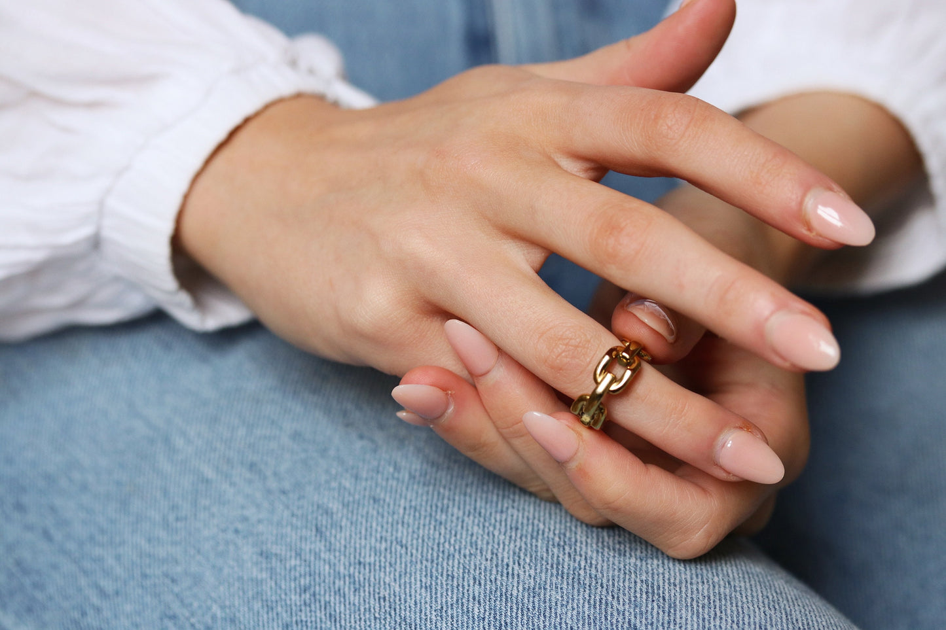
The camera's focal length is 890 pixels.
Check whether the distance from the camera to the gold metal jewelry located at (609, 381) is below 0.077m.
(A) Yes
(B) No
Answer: B
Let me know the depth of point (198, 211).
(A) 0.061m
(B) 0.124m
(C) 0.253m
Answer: C
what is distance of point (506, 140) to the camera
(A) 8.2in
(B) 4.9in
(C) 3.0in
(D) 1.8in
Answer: A
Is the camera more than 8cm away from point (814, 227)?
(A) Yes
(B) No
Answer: A
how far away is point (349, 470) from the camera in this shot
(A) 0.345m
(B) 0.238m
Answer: B
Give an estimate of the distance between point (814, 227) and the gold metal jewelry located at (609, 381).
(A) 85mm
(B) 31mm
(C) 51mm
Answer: C
